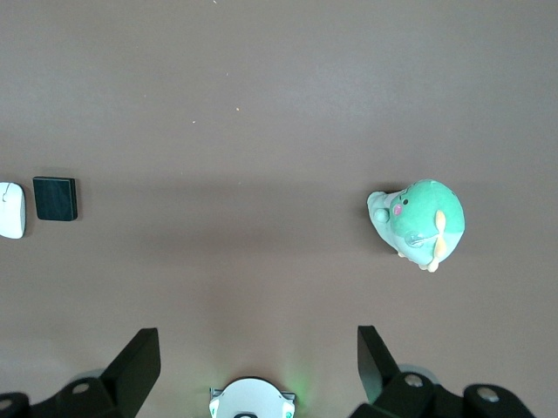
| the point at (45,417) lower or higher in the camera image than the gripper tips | lower |
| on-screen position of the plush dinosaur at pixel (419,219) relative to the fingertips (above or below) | above |
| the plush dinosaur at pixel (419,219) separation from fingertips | 364 millimeters |
